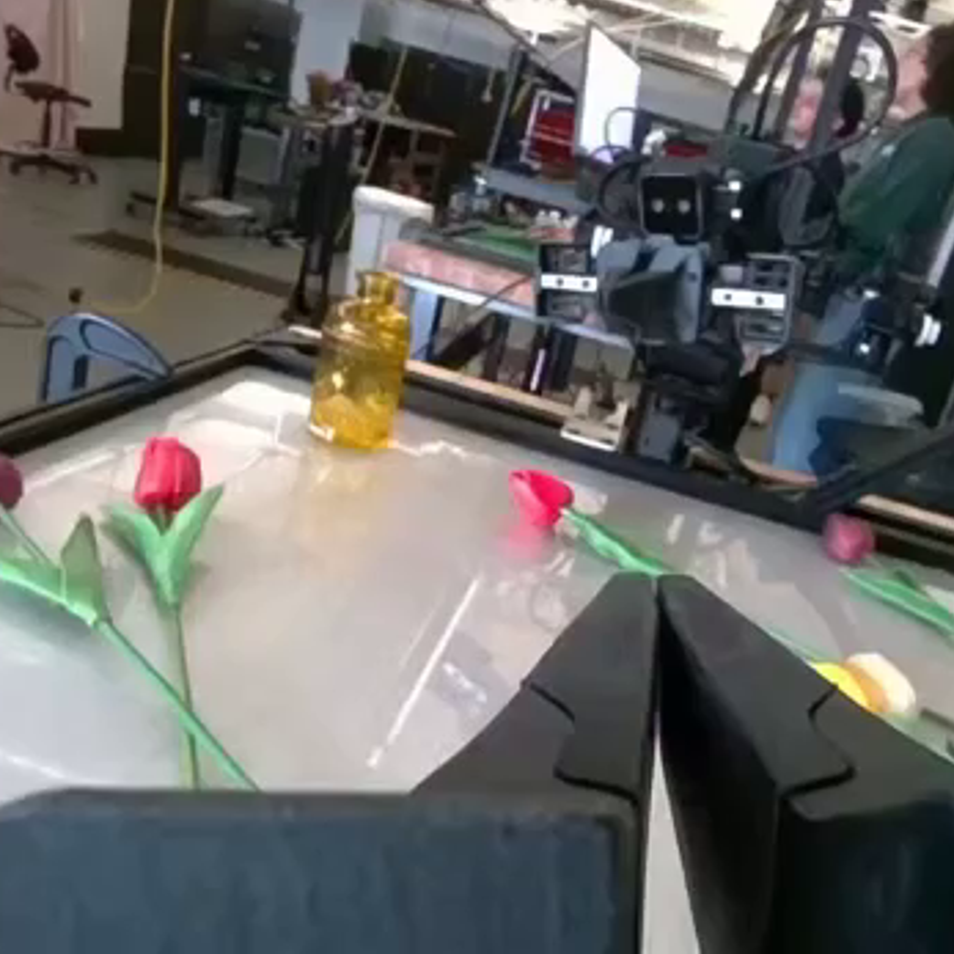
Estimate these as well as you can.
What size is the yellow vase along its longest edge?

Around 0.128 m

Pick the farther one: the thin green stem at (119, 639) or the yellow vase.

The yellow vase

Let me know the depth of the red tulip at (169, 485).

Around 0.475 m

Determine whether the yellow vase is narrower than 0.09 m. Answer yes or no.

Yes

